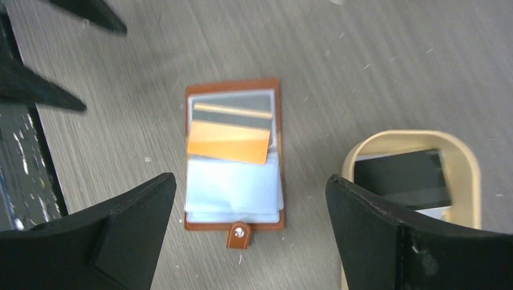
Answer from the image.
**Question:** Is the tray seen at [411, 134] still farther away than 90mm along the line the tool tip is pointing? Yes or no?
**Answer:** no

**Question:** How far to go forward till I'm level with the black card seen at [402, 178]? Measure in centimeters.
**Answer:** 5.1

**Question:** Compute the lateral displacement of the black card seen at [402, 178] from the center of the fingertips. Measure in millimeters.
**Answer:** right by 142

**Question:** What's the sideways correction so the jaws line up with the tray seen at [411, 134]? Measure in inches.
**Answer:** right by 5.5

